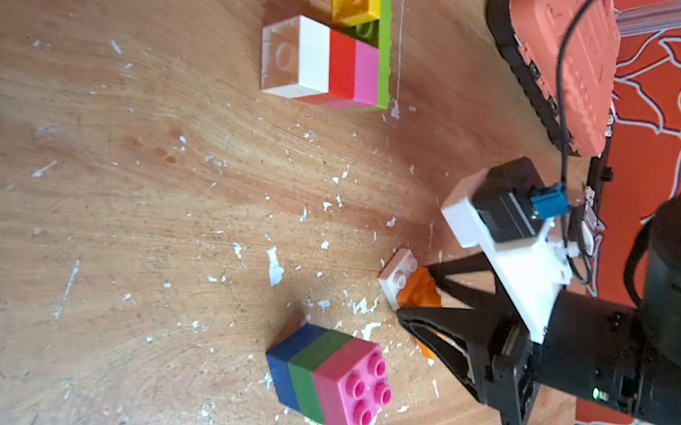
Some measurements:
- the point at (646,315) distance from viewpoint: 206 mm
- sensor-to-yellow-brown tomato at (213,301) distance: No yellow-brown tomato in this image
- lego position in the image: (323,55)
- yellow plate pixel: Not in view
